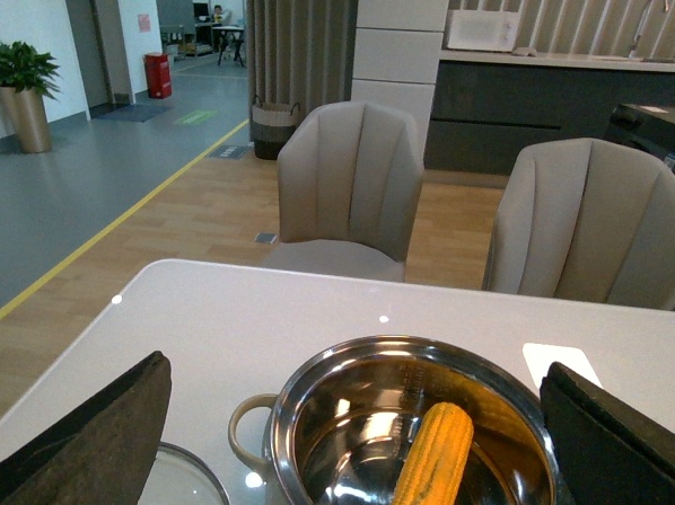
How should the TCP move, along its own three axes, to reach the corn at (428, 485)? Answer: Right: 7.5 cm / down: 22.4 cm / forward: 12.8 cm.
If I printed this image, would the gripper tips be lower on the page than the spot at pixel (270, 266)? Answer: Yes.
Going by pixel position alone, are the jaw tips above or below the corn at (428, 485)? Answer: Above.
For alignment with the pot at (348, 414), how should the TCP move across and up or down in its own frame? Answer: Right: 2.7 cm / down: 26.6 cm.
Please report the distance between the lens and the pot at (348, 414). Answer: 43.9 cm.
